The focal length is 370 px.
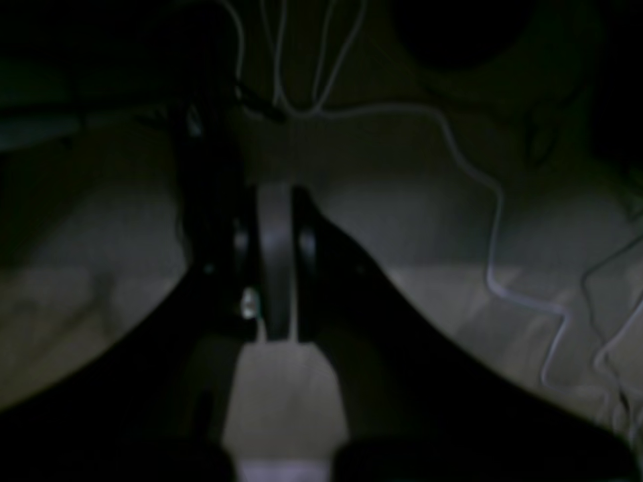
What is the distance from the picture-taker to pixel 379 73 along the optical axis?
0.221 m

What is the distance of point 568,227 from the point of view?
0.276 metres

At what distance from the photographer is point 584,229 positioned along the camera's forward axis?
0.915ft

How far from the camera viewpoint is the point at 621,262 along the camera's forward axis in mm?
293

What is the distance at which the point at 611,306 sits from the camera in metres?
0.308

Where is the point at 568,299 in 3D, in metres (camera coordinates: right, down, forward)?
(0.190, 0.045, 0.301)

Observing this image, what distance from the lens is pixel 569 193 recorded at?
26.6cm

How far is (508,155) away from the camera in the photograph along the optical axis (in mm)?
250

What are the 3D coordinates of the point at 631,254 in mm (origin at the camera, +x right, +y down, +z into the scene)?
(228, 10, 291)

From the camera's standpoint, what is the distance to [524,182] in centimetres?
25.9

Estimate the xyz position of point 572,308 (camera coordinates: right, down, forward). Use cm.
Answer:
(19.5, 5.3, 30.5)

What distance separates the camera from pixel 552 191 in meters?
0.264
